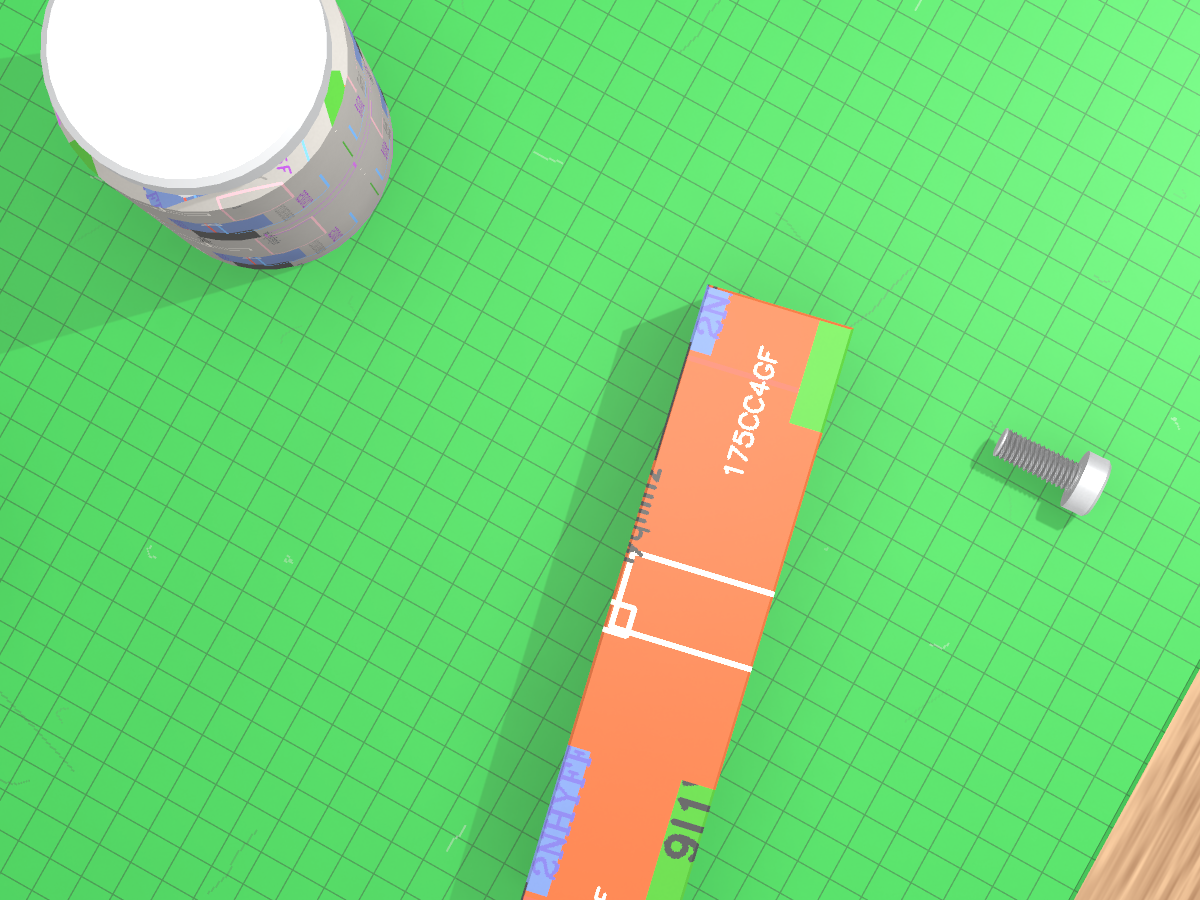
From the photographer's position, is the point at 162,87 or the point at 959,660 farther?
the point at 959,660

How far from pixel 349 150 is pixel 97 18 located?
83 millimetres

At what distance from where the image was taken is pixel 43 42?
58.0 cm

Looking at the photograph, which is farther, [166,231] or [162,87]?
[166,231]

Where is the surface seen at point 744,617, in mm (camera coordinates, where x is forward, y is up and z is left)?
(677, -49, -42)

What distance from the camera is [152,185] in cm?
58.0

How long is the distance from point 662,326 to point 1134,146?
158 mm

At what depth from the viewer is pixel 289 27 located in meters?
0.579

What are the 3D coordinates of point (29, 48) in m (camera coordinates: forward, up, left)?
(0.726, 0.126, 0.180)

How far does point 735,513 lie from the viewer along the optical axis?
2.225ft

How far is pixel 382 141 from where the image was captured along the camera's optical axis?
0.687m

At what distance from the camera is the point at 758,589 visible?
0.677m

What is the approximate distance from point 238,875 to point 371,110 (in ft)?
0.787

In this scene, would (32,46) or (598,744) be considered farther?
(32,46)

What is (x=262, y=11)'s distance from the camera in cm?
57.9

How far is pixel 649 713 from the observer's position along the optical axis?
2.216 ft

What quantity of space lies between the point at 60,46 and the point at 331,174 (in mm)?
85
